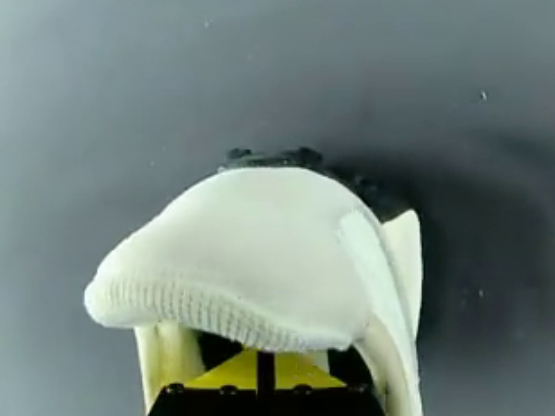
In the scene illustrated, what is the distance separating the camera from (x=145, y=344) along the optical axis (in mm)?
93

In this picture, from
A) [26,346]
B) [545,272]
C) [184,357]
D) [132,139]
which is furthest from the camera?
[26,346]

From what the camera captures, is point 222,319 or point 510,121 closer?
point 222,319

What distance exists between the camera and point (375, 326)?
0.070m

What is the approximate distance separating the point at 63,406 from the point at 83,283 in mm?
99

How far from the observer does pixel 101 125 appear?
0.195 meters

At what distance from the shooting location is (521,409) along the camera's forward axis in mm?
138

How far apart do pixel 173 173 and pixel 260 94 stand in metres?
0.057

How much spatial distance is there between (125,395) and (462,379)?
18.2cm

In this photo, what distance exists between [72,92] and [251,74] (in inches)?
4.60

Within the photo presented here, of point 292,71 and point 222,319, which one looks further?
point 292,71

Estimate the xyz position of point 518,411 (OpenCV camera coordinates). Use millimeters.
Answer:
(118, 99, 139)

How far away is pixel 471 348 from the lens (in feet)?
0.481

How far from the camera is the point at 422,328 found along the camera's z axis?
15.3 centimetres

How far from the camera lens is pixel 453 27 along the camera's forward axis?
0.149 metres

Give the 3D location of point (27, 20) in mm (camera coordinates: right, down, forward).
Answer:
(-190, -143, 220)

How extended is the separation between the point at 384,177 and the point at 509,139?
0.198 ft

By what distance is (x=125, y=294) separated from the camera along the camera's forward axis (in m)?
0.052

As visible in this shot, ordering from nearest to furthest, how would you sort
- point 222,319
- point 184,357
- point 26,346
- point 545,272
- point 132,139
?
point 222,319, point 184,357, point 545,272, point 132,139, point 26,346

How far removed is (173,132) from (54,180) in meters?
0.090

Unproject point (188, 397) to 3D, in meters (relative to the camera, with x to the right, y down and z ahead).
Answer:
(-0.018, 0.039, 0.071)

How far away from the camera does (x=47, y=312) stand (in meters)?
0.207
